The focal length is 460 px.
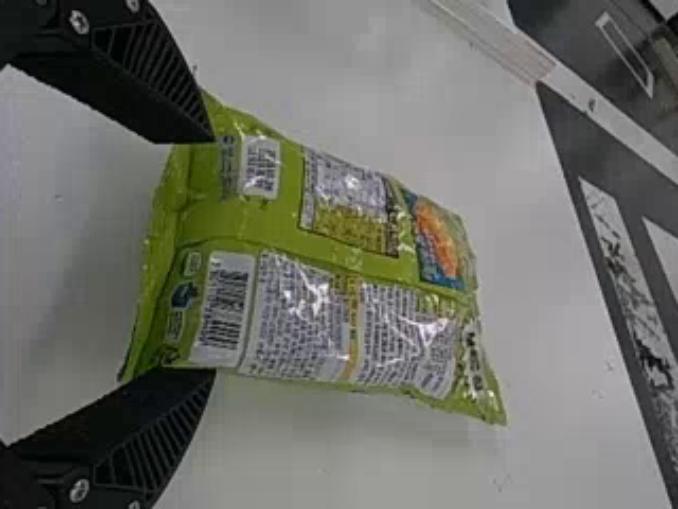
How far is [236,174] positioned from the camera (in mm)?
236

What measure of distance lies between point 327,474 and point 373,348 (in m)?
0.07

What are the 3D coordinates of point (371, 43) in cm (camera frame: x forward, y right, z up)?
(48.1, 3.5, 22.2)

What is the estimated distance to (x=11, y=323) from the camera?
203mm

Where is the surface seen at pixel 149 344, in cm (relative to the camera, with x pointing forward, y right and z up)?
(20.6, -8.2, -3.9)

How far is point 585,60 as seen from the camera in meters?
4.02

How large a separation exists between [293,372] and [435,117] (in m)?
0.35

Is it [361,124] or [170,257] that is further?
[361,124]

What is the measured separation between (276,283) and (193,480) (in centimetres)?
9.5

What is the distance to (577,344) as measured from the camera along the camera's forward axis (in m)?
0.42

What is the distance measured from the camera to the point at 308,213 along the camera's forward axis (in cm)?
24.3

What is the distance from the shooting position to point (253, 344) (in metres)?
0.21

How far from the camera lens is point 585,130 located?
309.9cm

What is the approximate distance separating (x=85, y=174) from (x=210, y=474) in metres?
0.16

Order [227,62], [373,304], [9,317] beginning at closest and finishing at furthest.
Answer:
[9,317] → [373,304] → [227,62]

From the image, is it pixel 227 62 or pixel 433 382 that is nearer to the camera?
pixel 433 382

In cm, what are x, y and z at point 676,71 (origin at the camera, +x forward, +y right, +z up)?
(626.6, 492.0, 267.9)

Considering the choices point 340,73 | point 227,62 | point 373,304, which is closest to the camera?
point 373,304

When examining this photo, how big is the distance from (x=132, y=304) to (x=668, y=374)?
2.62 m

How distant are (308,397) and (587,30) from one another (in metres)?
5.66

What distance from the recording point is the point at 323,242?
24.2 cm

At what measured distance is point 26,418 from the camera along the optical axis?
191mm

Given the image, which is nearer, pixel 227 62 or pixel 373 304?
pixel 373 304
